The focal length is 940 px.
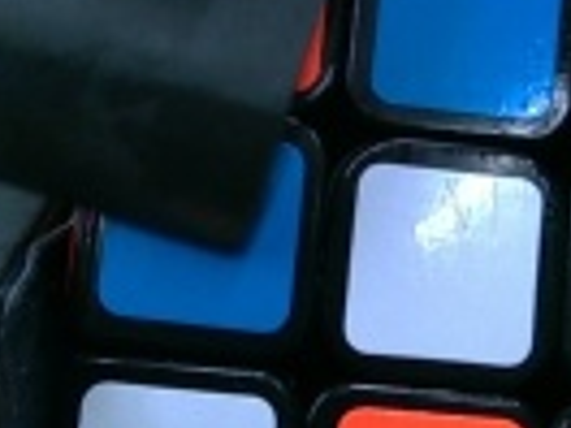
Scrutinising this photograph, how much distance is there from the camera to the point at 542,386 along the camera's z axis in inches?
3.14

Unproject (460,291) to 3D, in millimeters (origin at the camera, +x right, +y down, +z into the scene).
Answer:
(15, 7, 80)

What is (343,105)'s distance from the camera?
0.081 m

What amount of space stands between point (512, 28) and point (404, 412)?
3.4cm

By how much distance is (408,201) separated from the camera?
0.263ft

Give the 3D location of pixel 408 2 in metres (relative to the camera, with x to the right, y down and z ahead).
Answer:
(0.011, -0.019, 0.081)

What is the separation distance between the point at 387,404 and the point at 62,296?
29 millimetres

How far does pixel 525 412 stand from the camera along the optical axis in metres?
0.078

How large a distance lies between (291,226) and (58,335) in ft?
0.072

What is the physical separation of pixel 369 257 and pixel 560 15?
0.089 ft

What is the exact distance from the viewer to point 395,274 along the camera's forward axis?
0.262 feet

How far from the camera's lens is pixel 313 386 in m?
0.081

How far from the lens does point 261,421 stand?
7.8 cm

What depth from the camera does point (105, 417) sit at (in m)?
0.079

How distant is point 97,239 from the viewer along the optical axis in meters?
0.080

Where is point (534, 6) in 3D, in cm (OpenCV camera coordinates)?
(2.2, -1.8, 8.1)
